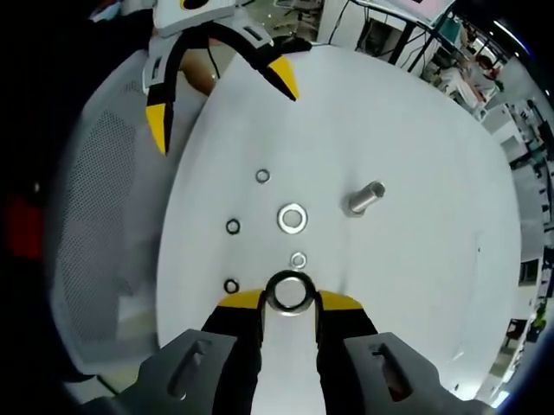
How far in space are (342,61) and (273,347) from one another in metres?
0.539

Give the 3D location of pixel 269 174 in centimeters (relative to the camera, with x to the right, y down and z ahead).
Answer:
(-1.7, -4.7, 22.7)

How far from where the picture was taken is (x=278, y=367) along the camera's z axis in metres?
0.174

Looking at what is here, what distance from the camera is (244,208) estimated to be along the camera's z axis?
218 mm

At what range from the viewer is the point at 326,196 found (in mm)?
224

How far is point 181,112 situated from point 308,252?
0.276m

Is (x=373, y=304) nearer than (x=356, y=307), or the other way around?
(x=356, y=307)

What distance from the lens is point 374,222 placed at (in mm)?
218

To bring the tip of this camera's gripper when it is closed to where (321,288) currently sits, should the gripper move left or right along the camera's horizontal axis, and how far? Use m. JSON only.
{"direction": "right", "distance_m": 0.041}

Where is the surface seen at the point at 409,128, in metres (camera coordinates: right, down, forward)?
(0.236, -0.156, 0.259)

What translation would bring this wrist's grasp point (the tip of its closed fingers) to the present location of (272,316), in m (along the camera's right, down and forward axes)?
(-0.017, 0.062, 0.065)

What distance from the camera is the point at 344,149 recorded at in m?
0.240

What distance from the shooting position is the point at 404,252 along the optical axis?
210mm

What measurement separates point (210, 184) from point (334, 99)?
0.792ft

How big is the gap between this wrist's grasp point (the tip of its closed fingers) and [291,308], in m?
0.011

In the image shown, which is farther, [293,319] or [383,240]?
[383,240]

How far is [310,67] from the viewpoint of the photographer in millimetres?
284

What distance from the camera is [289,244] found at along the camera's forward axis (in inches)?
8.27

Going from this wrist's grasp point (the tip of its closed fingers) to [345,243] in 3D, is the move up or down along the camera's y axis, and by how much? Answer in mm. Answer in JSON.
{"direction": "up", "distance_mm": 23}

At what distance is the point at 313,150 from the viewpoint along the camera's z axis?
0.237 metres

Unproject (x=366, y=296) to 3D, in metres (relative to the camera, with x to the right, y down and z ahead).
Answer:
(0.106, 0.108, 0.198)

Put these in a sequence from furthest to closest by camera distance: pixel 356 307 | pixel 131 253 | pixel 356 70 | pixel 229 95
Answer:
pixel 356 70
pixel 229 95
pixel 131 253
pixel 356 307

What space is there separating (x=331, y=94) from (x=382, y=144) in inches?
4.86

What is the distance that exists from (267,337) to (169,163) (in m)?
0.276

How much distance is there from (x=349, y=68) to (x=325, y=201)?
31.9 centimetres

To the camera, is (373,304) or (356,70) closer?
(373,304)

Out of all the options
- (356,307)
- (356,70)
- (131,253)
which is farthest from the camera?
(356,70)
